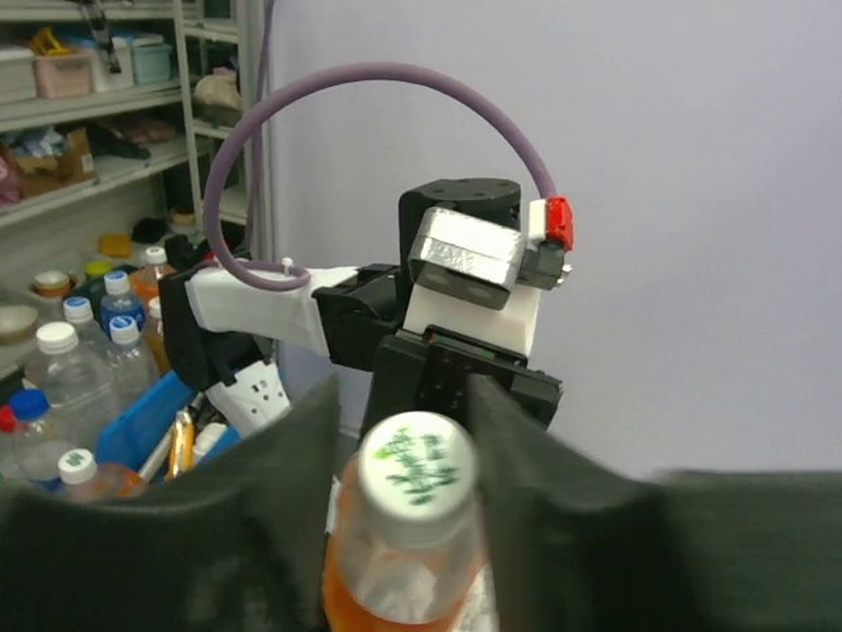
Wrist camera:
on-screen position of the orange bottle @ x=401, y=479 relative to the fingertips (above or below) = below
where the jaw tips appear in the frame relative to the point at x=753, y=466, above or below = above
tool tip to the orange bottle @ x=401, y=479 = 4 centimetres
